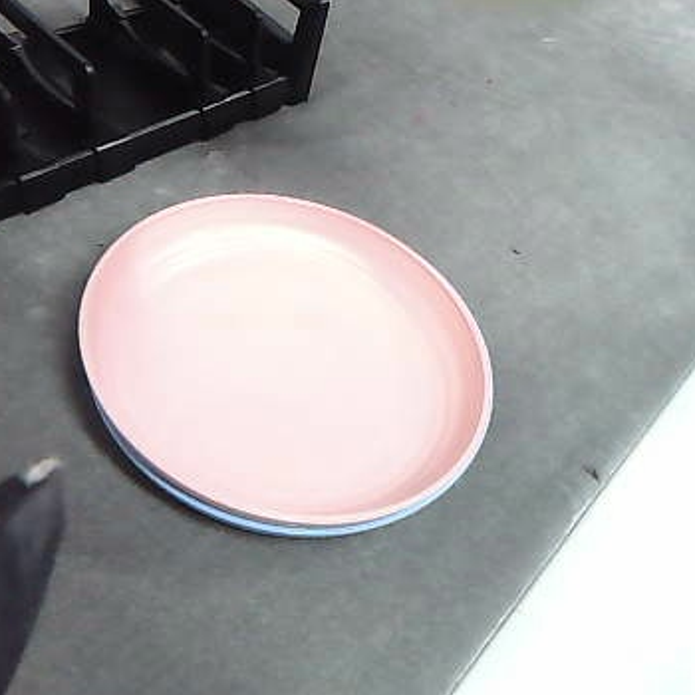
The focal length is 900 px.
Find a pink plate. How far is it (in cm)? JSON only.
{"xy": [284, 364], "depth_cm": 46.2}
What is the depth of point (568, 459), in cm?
48.0
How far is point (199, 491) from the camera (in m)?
0.379
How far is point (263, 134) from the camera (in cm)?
59.9
